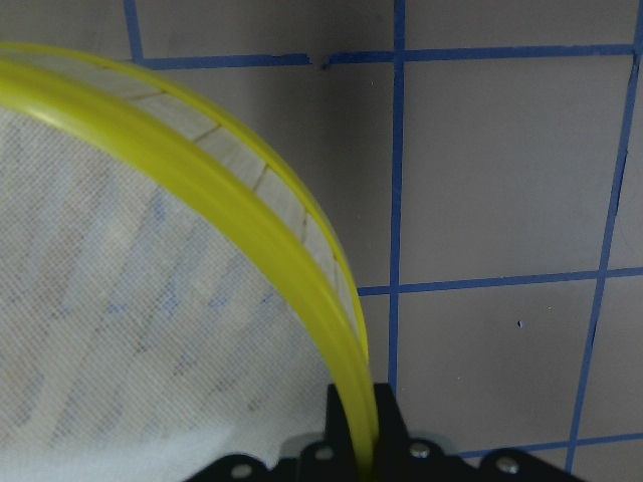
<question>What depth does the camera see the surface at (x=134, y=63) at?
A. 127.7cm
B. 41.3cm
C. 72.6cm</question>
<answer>B</answer>
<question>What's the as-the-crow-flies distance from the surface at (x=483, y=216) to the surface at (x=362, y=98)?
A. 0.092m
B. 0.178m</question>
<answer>B</answer>
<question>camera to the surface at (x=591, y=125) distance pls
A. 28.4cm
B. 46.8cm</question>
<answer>B</answer>
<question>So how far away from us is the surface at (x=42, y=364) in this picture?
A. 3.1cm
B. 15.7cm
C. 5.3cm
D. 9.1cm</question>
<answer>B</answer>
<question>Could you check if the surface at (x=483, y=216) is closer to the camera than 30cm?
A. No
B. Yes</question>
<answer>A</answer>
